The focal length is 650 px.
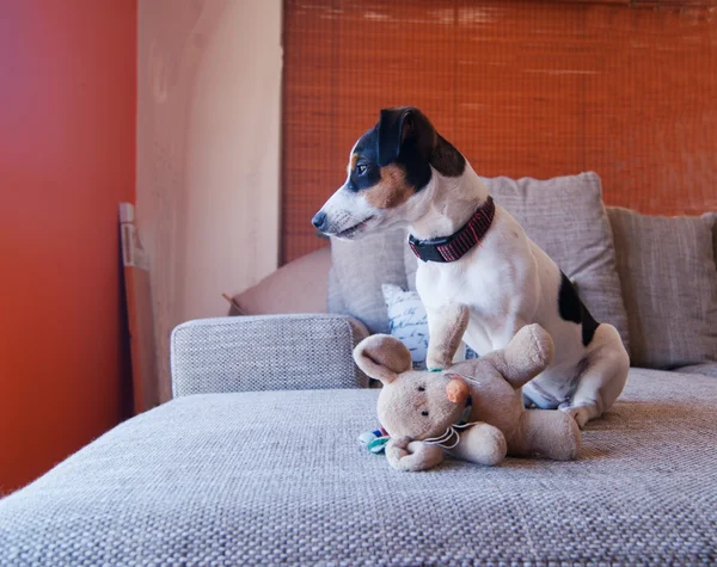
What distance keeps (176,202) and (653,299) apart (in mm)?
1829

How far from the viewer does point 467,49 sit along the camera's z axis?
279cm

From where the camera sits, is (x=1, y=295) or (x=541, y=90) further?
(x=541, y=90)

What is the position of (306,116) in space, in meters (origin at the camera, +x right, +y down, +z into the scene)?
(-0.22, -0.71, 2.75)

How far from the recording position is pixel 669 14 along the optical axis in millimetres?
2852

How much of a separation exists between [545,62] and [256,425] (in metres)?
2.35

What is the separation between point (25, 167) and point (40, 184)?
84mm

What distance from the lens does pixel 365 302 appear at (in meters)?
1.89

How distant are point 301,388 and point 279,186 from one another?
4.37ft

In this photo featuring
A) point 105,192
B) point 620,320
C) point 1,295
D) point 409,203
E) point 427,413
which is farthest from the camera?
point 105,192

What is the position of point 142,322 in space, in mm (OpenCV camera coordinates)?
(-785, 144, 2361)

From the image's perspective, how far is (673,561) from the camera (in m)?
0.57

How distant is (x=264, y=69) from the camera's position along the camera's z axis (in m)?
2.72

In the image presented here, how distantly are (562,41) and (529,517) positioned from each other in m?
2.65

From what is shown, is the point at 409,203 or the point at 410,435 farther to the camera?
the point at 409,203

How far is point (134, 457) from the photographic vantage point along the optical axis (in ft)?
2.80

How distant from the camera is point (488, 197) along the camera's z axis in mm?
1114

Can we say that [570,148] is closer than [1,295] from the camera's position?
No

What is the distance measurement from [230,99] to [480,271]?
1.97 metres

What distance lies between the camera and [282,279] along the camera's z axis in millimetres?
2418

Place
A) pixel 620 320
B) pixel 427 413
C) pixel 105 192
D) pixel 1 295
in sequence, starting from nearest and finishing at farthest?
pixel 427 413 → pixel 1 295 → pixel 620 320 → pixel 105 192

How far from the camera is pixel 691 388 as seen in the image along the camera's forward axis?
142 cm

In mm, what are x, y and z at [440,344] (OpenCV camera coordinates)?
(113, 84, 895)
